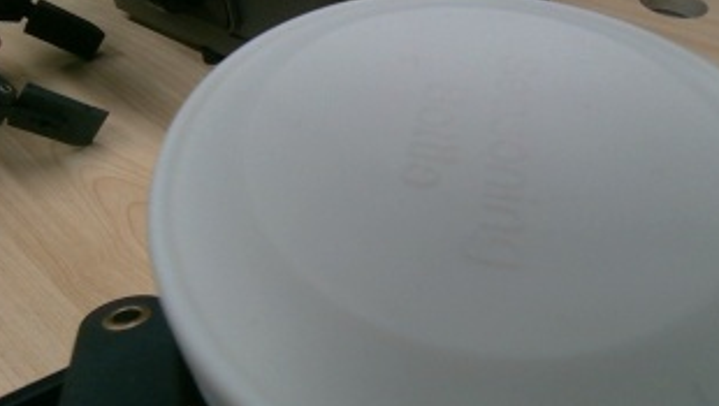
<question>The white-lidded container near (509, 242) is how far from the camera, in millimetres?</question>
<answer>68</answer>
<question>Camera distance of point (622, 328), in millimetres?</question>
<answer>60</answer>
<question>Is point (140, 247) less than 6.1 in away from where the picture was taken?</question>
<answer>No.</answer>
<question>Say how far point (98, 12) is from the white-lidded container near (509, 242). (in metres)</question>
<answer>0.376</answer>
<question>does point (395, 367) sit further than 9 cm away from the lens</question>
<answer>No.</answer>
